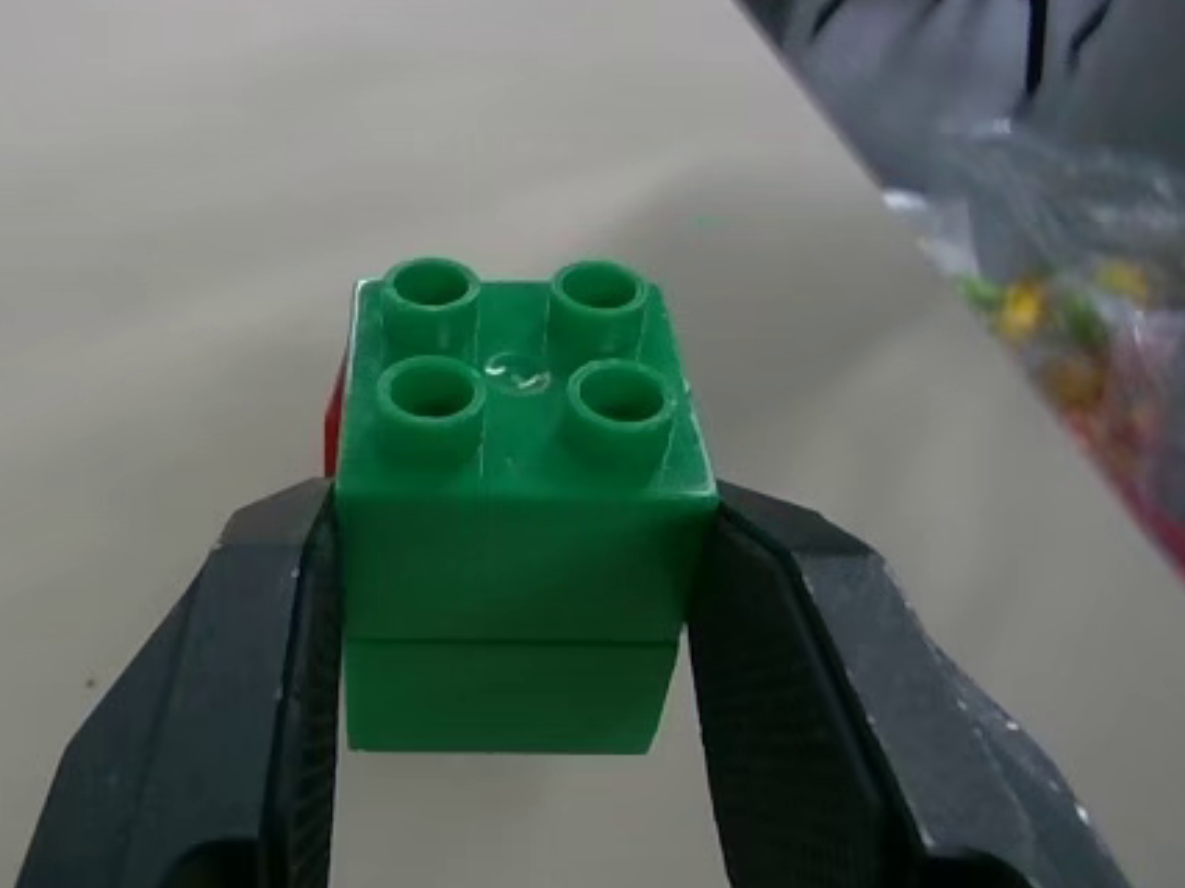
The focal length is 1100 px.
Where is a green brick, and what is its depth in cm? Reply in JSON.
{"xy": [525, 473], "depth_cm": 9.5}
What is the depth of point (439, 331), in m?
0.11
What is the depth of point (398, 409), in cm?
9.5
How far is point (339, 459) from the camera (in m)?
0.10
